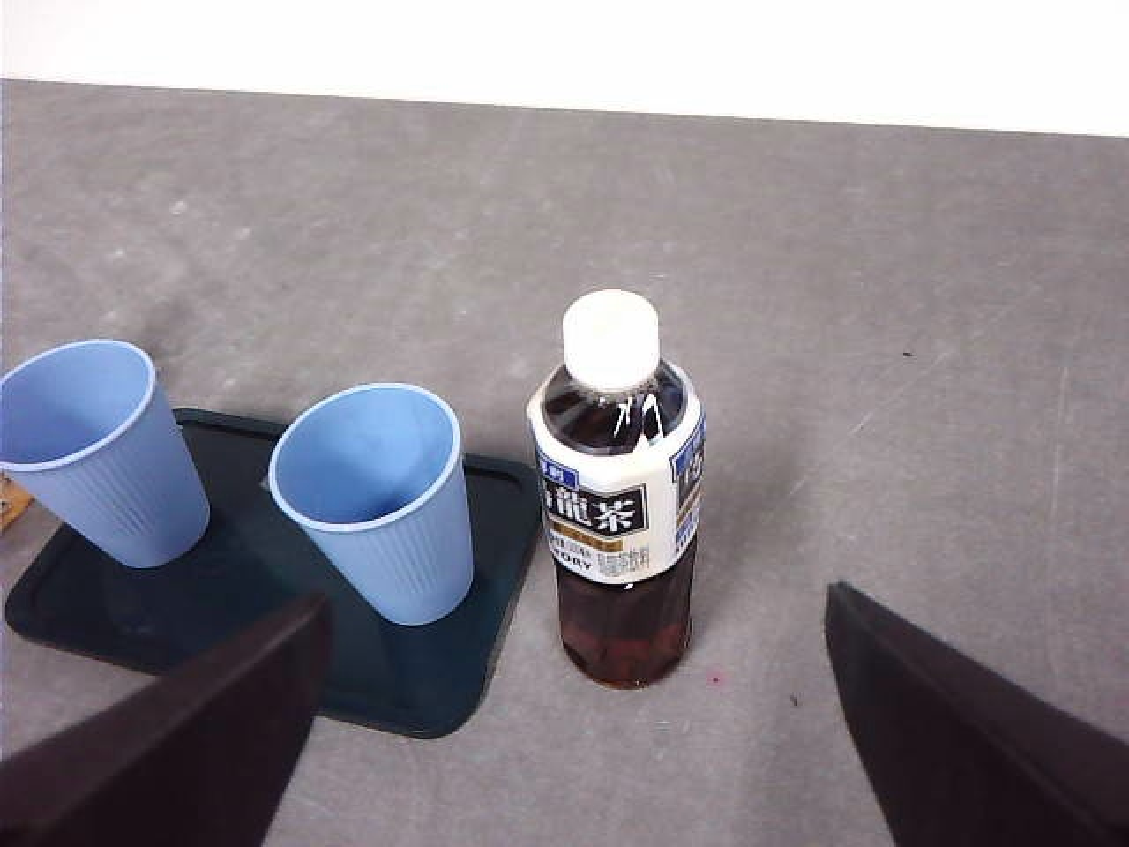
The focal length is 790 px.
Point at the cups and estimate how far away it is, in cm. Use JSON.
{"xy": [89, 450], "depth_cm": 35.6}
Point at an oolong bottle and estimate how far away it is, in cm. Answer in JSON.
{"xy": [616, 512], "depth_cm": 27.3}
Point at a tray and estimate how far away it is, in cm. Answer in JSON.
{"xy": [503, 532], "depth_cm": 43.6}
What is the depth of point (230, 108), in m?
0.766
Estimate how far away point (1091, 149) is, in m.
0.646
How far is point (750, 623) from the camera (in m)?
0.398
